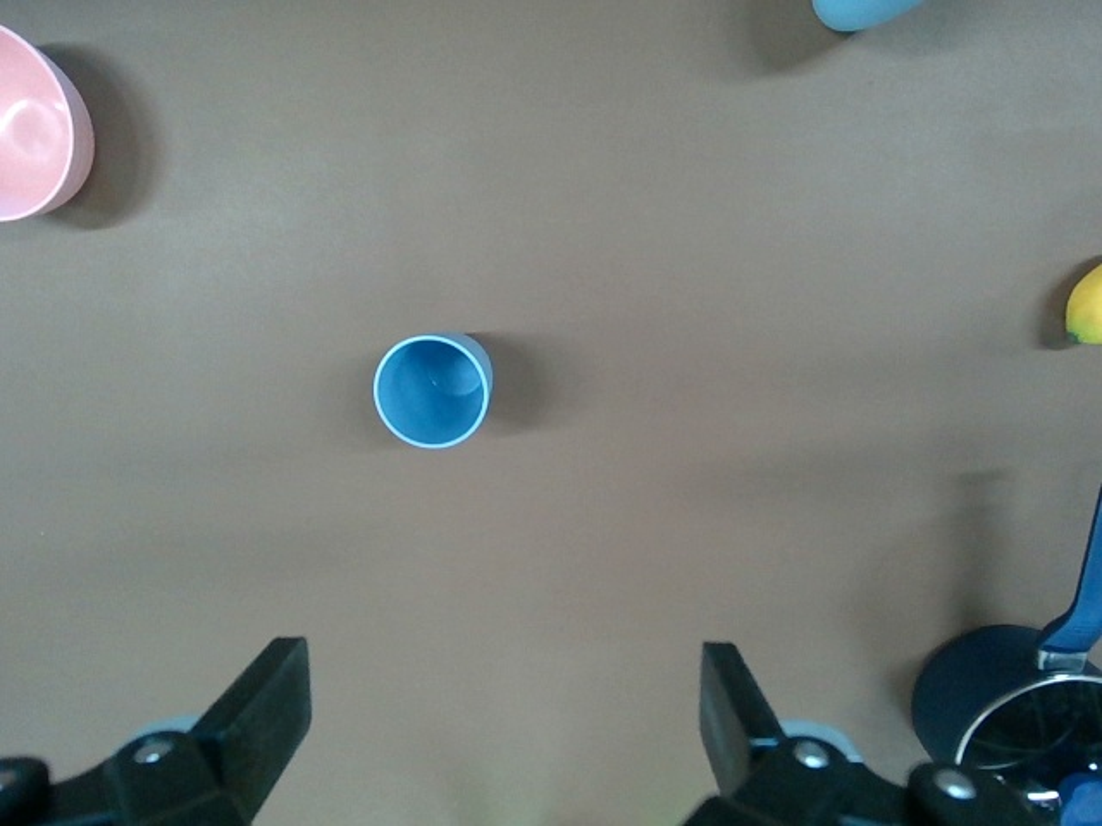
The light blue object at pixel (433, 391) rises 3.8 inches from the table.
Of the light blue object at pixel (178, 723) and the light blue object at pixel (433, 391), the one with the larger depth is the light blue object at pixel (178, 723).
